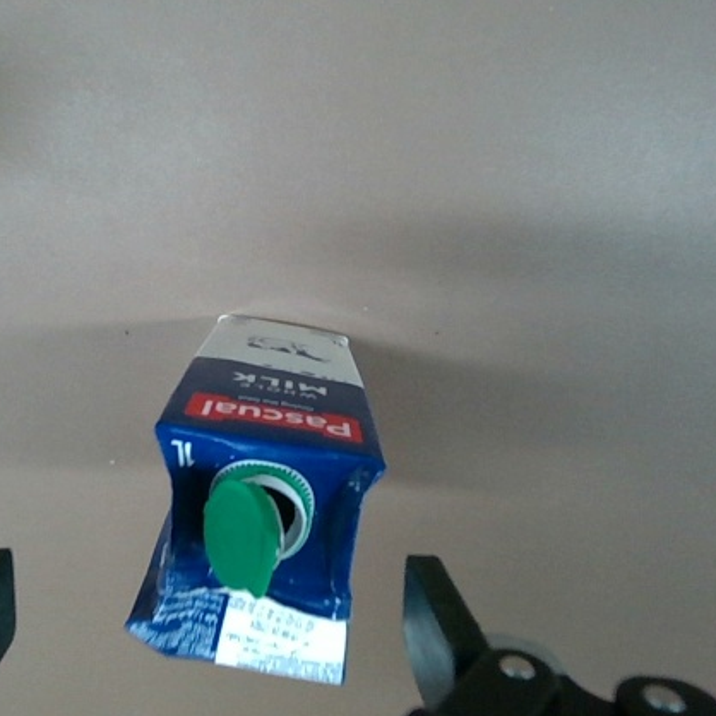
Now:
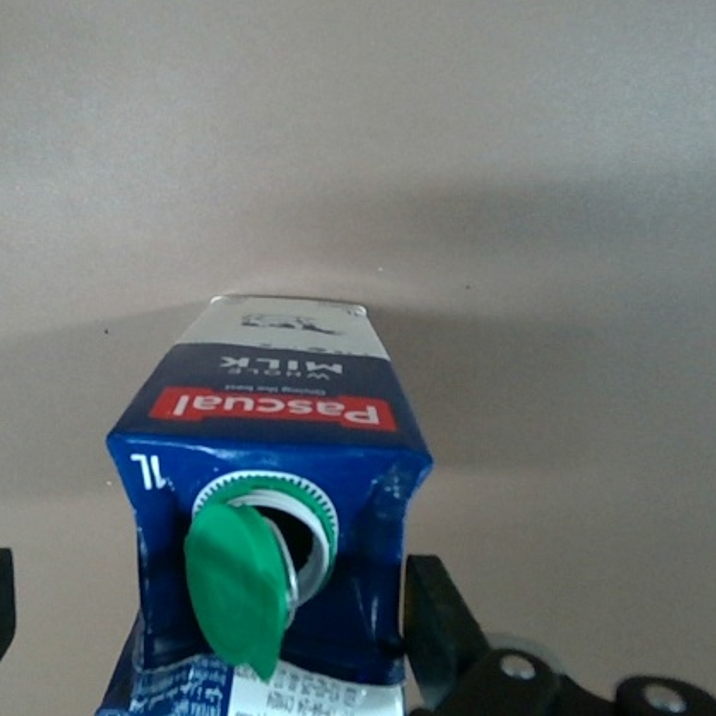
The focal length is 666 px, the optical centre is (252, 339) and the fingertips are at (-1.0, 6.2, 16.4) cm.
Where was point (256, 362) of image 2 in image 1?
[260, 379]
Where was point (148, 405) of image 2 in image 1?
[182, 404]
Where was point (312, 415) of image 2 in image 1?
[303, 425]
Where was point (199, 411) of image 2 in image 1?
[220, 414]
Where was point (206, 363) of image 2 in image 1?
[222, 376]
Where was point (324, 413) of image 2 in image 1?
[312, 425]
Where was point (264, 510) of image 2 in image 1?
[266, 489]
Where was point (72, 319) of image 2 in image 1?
[99, 318]
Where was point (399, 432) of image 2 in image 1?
[365, 444]
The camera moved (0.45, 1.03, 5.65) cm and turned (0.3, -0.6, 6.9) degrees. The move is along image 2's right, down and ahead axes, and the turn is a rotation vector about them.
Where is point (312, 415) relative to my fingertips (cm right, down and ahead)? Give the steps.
Match in image 1: (303, 425)
Lens distortion: small, but the shift is too small to rely on once the turn is undone
Estimated depth ~ 15.6 cm
Right of the camera = (x - centre x) * depth / focal length = (312 - 252) * 15.6 / 666 = 1.4 cm
Down from the camera = (y - centre y) * depth / focal length = (415 - 339) * 15.6 / 666 = 1.8 cm
Offset = (right, down, depth) - fingertips = (1.4, 1.8, 15.6) - (-1.0, 6.2, 16.4) = (2.4, -4.4, -0.8) cm
Between the fingers? no
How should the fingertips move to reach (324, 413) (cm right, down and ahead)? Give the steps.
Match in image 1: (312, 425)
Lens distortion: small
Without the rotation = (312, 425) rotated by (-0.3, 0.6, -6.9) degrees = (329, 420)
Parallax in y = 420 - 413 = 7 px, too small to triangulate
Estimated depth ~ 15.7 cm
Right of the camera = (x - centre x) * depth / focal length = (324 - 252) * 15.7 / 666 = 1.7 cm
Down from the camera = (y - centre y) * depth / focal length = (413 - 339) * 15.7 / 666 = 1.7 cm
Offset = (right, down, depth) - fingertips = (1.7, 1.7, 15.7) - (-1.0, 6.2, 16.4) = (2.7, -4.5, -0.7) cm
Between the fingers? no
